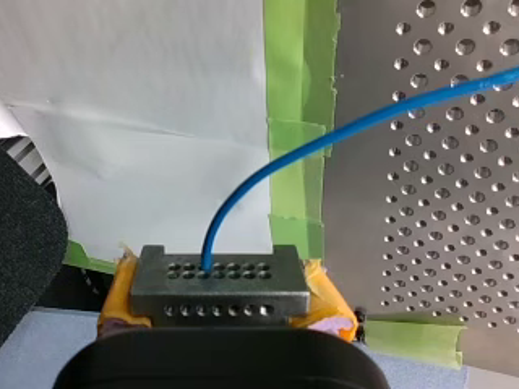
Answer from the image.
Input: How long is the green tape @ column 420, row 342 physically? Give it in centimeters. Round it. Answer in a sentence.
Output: The physical length of the green tape @ column 420, row 342 comes to roughly 8 centimeters.
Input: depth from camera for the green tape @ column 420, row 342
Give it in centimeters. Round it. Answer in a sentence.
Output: In this image, the depth of the green tape @ column 420, row 342 is roughly 41 centimeters.
